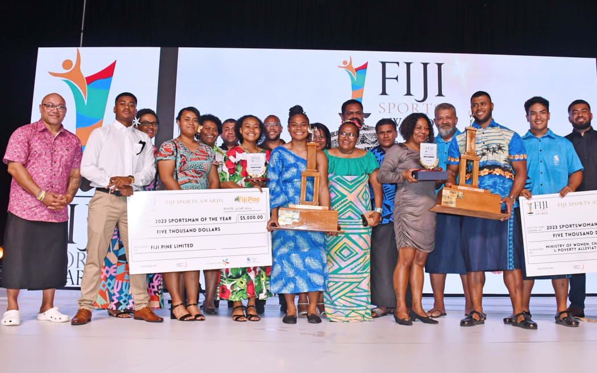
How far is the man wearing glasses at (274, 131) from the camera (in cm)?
477.3
